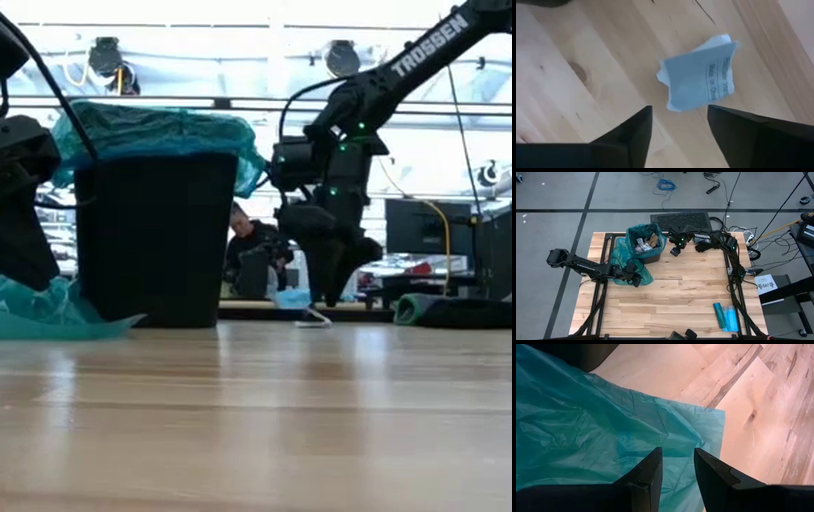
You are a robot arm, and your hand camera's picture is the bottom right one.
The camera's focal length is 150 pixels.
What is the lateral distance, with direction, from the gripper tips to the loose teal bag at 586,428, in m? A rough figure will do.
left 0.08
